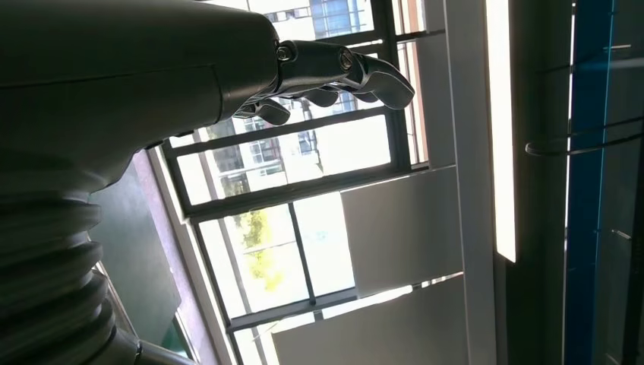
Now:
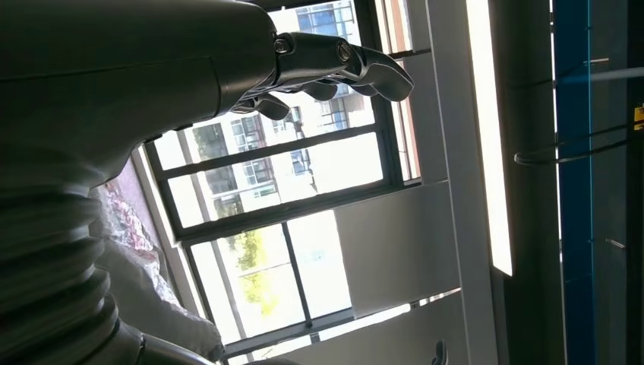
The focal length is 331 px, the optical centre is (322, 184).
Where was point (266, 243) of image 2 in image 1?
[271, 221]
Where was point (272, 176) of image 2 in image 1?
[278, 155]
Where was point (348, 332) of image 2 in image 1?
[351, 311]
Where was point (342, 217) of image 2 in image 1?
[348, 199]
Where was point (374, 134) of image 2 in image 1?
[382, 116]
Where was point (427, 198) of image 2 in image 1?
[433, 182]
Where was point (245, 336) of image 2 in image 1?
[250, 311]
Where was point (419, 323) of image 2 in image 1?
[420, 305]
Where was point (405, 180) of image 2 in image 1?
[413, 164]
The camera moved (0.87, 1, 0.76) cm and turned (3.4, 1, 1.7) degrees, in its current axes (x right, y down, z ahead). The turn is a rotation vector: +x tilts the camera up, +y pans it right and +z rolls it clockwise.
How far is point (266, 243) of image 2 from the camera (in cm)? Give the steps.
Same point in image 1: (271, 221)
Lens distortion: small
Corrected for the turn = (271, 221) rotated by (-3.4, -1, -1.7) degrees = (266, 243)
Parallax in x = 266 - 266 = 0 px, too small to triangulate
Depth by eye ≈ 279.1 cm
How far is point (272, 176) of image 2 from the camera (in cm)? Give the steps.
Same point in image 1: (278, 155)
Lens distortion: small
Corrected for the turn = (278, 155) rotated by (-3.4, -1, -1.7) degrees = (272, 176)
Parallax in x = 272 - 272 = 0 px, too small to triangulate
Depth by eye ≈ 267.2 cm
